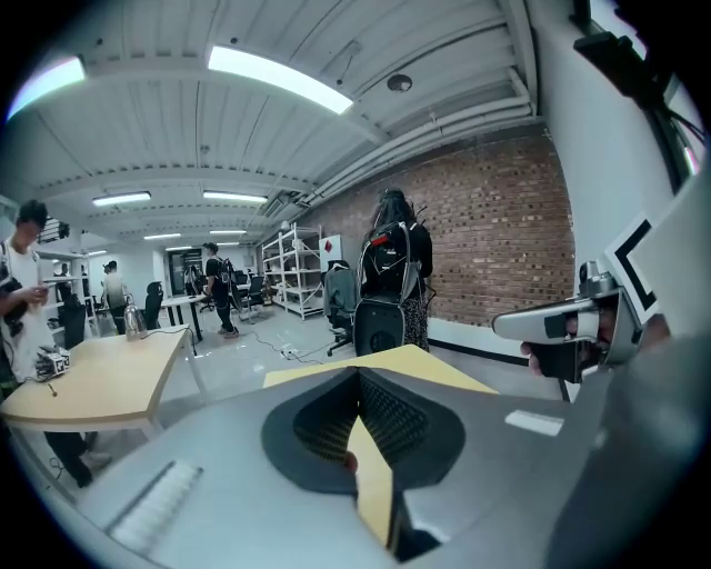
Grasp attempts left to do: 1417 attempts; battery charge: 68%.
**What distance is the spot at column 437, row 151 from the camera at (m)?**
1.66 meters.

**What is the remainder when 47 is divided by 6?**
The remainder is 5

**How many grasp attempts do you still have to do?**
You still have 1417 grasp attempts to do.

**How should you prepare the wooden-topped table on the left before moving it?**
Clear the items off it first

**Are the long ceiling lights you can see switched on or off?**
Switched on

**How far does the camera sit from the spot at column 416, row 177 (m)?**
Around 1.94 meters.

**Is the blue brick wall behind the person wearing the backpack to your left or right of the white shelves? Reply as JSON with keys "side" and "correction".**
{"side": "right", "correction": "The brick wall is reddish-brown, not blue."}

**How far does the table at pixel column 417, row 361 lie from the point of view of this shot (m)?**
It's roughly 0.56 meters from the lens.

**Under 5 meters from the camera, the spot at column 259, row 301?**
yes

